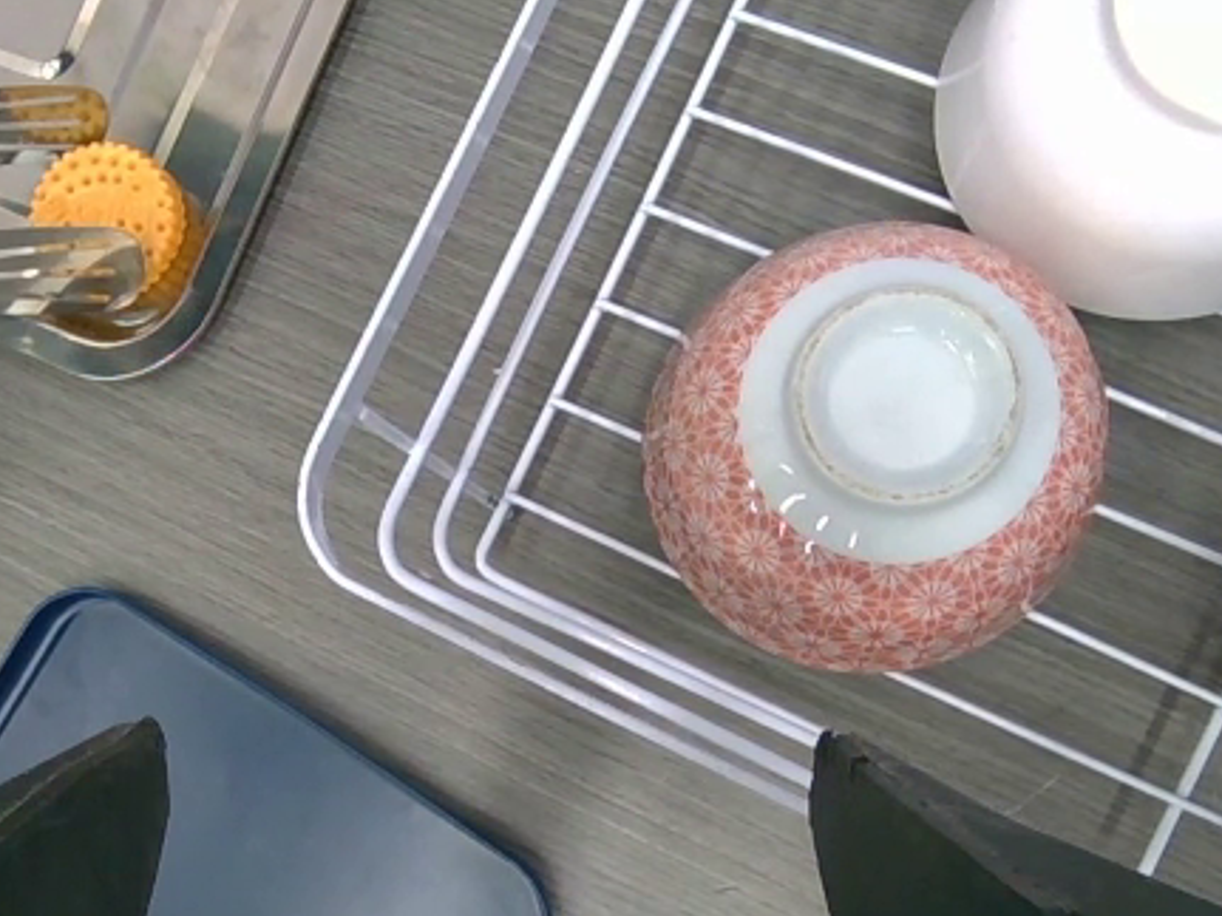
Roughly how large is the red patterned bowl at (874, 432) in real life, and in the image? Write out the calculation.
Physical size ≈ 10.6 cm
Edge pixels: (715, 612), (1042, 285)
Size in the image = √((1042 − 715)² + (612 − 285)²) = 462 px
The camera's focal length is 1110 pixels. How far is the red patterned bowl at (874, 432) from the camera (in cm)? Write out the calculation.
Distance from the camera = focal length × physical size ÷ size in the image = 1110 × 10.6 ÷ 462 = 25.5 cm
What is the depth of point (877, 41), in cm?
31.7
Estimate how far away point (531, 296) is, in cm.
32.9
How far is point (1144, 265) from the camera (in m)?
0.262
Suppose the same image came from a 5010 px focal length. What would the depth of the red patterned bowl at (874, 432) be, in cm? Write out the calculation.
Distance from the camera = focal length × physical size ÷ size in the image = 5010 × 10.6 ÷ 462 = 114.9 cm
